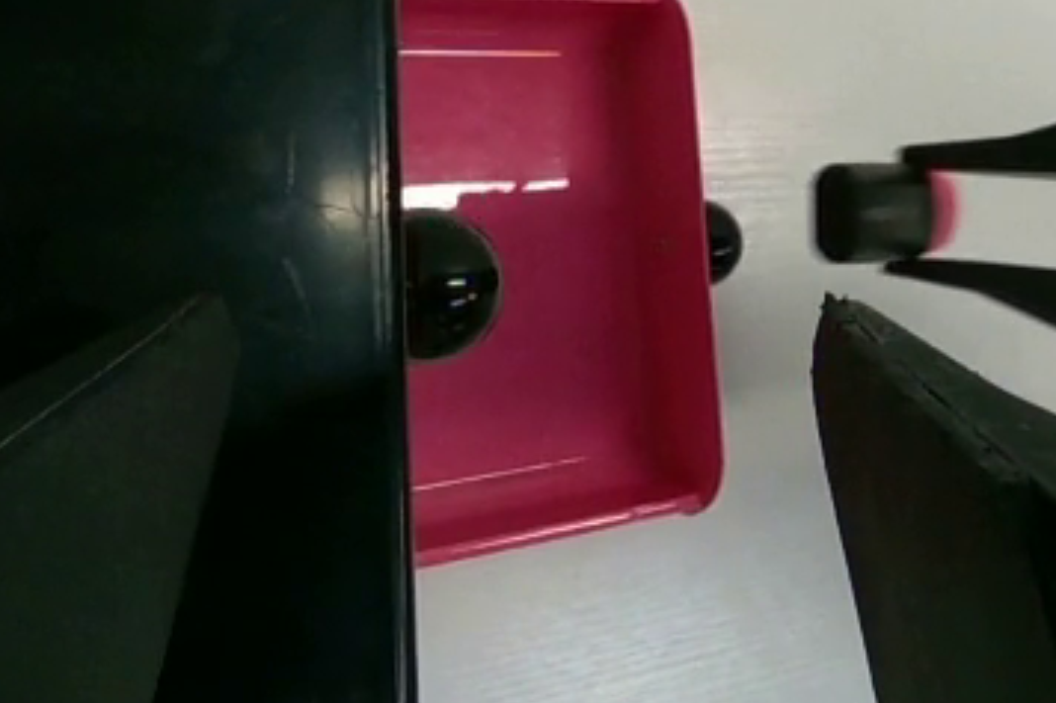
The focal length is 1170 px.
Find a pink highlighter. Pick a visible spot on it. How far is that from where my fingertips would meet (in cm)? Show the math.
Where the fingertips would meet: pixel (510, 326), depth ≈ 14.9 cm
Pink highlighter: pixel (885, 212), depth ≈ 28.4 cm
Forward = object depth − fingertip depth = 28.4 − 14.9 = 13.5 cm
Right of the fingertips ≈ 8.6 cm
Down from the fingertips ≈ -1.1 cm
Straight-line distance = √(forward² + right² + down²) = √(13.5² + 8.6² + (-1.1)²) = 16.0 cm
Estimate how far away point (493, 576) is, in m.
0.386
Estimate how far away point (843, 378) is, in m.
0.134
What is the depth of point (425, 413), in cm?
37.3
